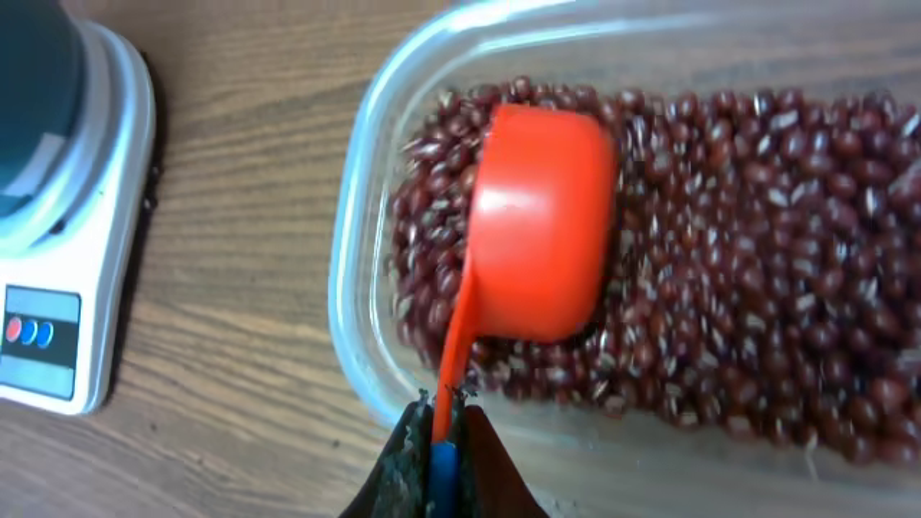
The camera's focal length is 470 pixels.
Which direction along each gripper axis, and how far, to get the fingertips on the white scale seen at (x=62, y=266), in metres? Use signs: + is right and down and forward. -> [-0.208, 0.035, 0.146]
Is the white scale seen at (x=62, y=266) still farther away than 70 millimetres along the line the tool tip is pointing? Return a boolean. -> True
